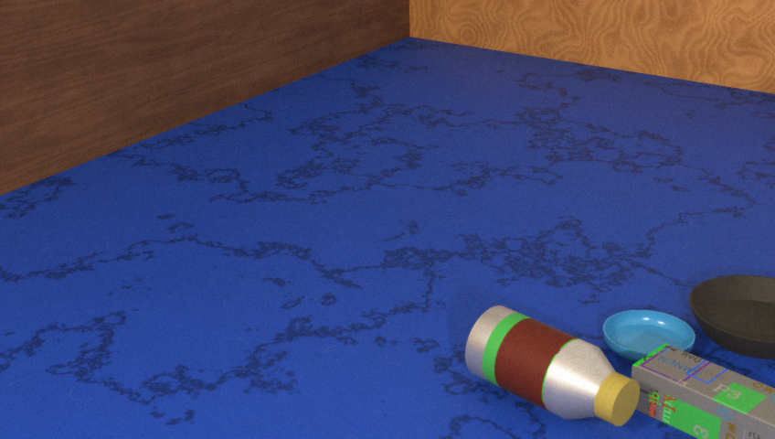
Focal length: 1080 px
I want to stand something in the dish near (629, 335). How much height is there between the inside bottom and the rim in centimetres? 1
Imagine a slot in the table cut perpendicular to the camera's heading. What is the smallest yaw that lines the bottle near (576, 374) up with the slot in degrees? 45
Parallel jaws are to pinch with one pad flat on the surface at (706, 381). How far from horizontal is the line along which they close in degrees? 90
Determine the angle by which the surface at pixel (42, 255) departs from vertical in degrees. 90
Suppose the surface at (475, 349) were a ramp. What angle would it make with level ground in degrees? 75
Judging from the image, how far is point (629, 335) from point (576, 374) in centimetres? 13
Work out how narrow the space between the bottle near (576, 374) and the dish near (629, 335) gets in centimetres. 5
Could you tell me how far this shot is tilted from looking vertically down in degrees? 66
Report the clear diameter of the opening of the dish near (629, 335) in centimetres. 6
